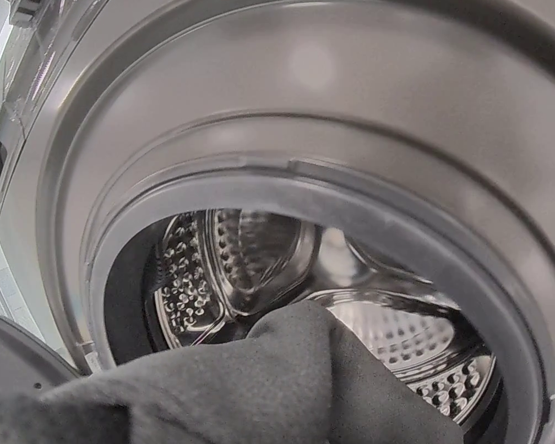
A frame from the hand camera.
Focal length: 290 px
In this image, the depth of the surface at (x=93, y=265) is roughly 18.1 centimetres.
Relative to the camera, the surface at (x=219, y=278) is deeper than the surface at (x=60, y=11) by 40.3 centimetres.
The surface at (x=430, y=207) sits 9.7 centimetres from the camera.
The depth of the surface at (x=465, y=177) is 9.1 centimetres.
